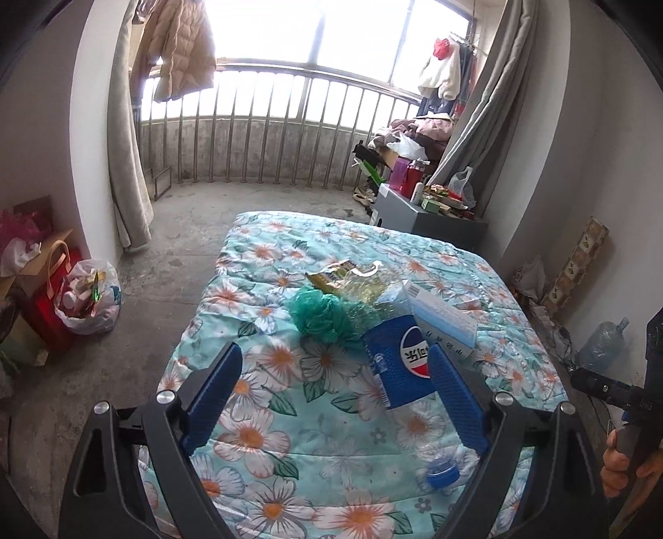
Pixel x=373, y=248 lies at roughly 478 mm from the camera.
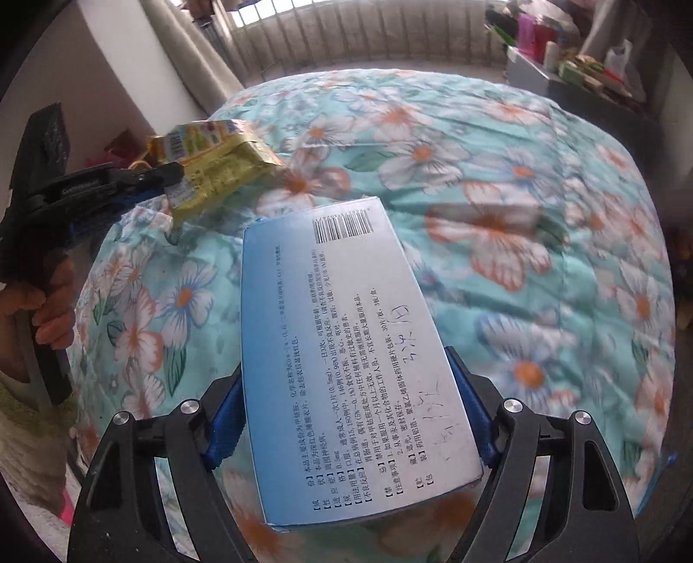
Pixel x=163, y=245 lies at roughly 160 mm from the camera.
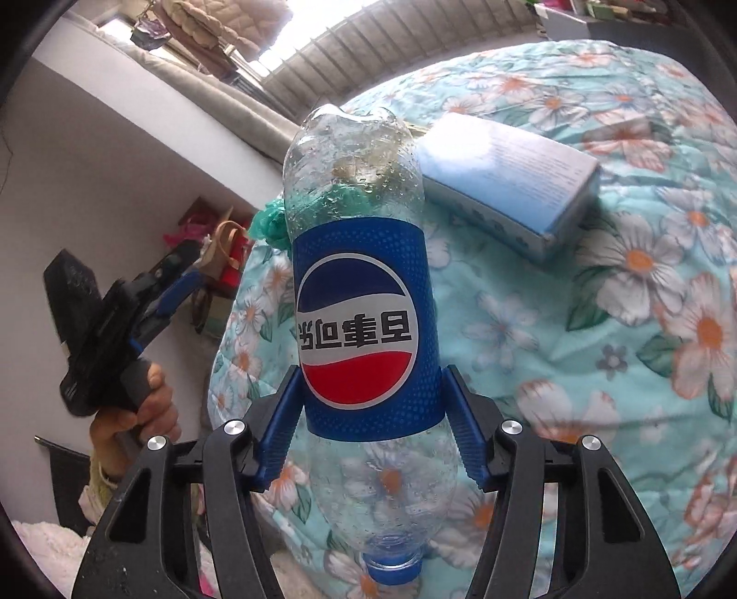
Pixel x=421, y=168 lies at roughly 174 mm from the camera.
